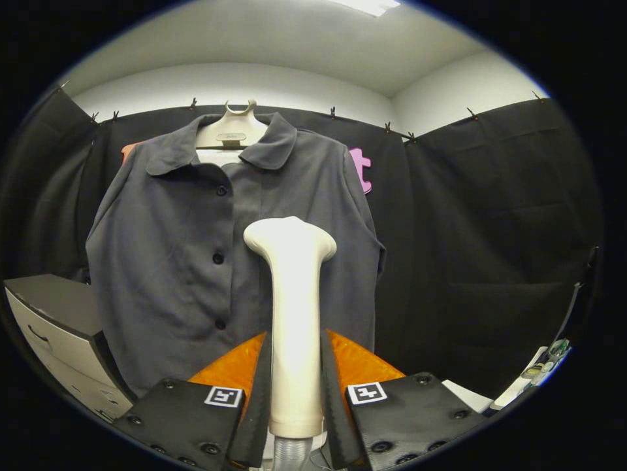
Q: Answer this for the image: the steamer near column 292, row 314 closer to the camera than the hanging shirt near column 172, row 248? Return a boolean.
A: True
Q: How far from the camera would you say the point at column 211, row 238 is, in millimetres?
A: 236 mm
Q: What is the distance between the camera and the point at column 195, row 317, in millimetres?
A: 220 mm
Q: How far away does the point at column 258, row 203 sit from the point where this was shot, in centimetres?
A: 26.4 cm
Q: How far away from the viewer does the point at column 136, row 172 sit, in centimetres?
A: 22.7 cm
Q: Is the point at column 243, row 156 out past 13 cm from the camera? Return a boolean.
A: True
